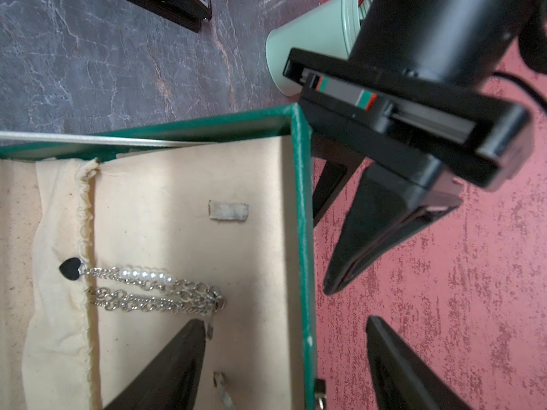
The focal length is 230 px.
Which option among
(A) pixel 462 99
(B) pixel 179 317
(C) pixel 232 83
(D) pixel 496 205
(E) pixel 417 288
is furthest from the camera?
(E) pixel 417 288

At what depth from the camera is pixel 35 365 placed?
12.8cm

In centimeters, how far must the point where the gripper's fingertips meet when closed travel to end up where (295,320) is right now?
0.6

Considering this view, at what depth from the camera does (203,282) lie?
11.3cm

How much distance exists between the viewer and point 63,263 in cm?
12.6

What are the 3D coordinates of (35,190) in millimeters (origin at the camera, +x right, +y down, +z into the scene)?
(-145, -9, 146)

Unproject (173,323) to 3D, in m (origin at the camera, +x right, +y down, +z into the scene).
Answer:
(-0.049, 0.055, 0.118)

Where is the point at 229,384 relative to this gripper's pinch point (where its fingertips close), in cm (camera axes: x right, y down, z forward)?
(-2.4, 2.8, 1.2)

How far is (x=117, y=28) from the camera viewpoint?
0.714 feet

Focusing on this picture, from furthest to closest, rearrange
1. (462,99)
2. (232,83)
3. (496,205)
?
(496,205), (232,83), (462,99)

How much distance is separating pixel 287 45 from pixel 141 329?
0.388 metres

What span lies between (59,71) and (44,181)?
99 millimetres

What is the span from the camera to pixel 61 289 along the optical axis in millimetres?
126

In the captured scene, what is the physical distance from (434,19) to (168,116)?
0.824 feet

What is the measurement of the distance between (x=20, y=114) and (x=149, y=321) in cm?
17.4

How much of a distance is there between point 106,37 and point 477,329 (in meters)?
0.601

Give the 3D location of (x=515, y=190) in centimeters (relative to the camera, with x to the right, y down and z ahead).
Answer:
(37.1, -2.0, 33.7)

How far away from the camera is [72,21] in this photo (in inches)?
7.60

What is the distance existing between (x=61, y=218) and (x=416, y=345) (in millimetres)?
525

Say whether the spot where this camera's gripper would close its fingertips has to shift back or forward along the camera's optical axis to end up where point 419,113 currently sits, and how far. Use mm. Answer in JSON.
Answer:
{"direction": "back", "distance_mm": 25}

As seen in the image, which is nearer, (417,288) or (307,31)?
(307,31)

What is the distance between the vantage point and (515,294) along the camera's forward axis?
33.3 cm

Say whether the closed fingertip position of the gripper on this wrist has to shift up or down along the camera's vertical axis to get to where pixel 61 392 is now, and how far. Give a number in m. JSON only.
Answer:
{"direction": "down", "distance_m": 0.044}

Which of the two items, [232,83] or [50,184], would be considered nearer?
[50,184]

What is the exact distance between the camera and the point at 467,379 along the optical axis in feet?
1.203

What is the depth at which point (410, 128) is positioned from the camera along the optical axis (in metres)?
0.078
